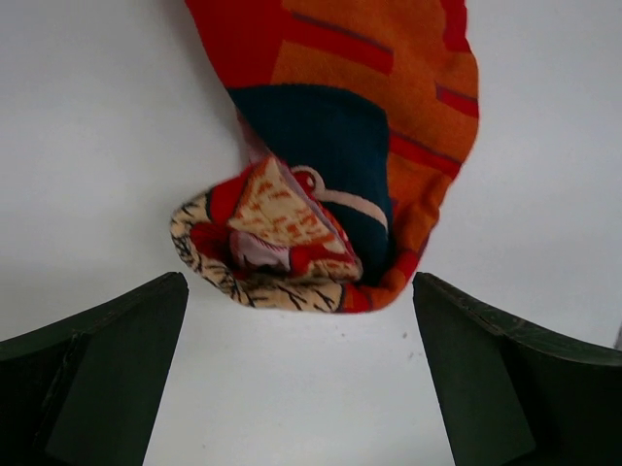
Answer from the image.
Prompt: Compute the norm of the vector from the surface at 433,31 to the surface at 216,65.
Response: 0.158 m.

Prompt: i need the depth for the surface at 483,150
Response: 0.366 m.

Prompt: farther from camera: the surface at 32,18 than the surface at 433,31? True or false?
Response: False.

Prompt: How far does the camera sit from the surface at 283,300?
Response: 0.240 m.

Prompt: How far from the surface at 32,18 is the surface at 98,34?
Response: 0.036 m.

